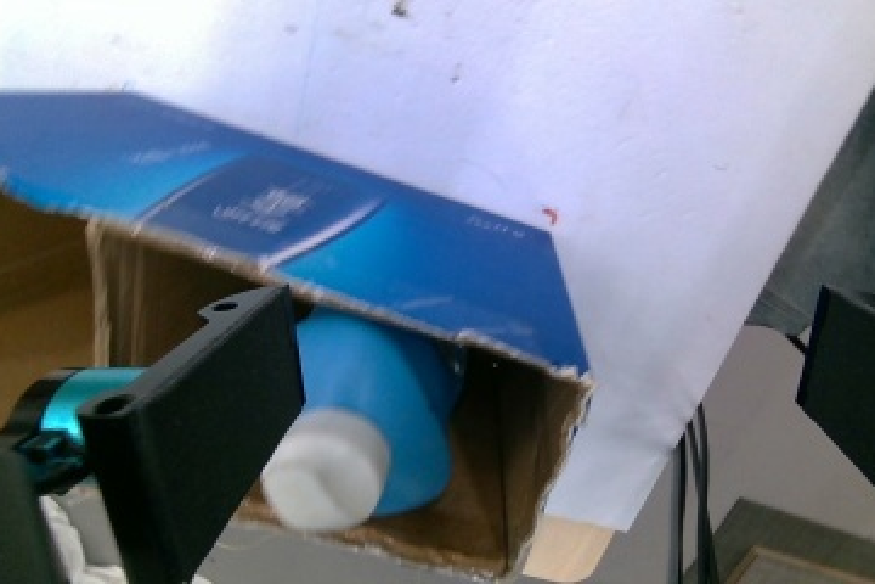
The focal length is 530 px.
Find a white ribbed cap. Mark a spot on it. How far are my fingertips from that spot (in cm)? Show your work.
Where the fingertips would meet: pixel (548, 327), depth ≈ 11.4 cm
White ribbed cap: pixel (326, 470), depth ≈ 14.1 cm
Forward = object depth - fingertip depth = 14.1 - 11.4 = 2.7 cm
Right of the fingertips ≈ -5.7 cm
Down from the fingertips ≈ 4.0 cm
Distance = sqrt(forward^2 + right^2 + down^2) = sqrt(2.7^2 + (-5.7)^2 + 4.0^2) = 7.5 cm
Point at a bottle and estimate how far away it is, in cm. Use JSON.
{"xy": [358, 465], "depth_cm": 14.1}
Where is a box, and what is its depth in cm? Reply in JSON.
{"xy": [222, 212], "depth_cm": 17.8}
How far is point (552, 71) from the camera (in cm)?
28.4
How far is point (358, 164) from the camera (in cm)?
30.1
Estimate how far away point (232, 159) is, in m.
0.235
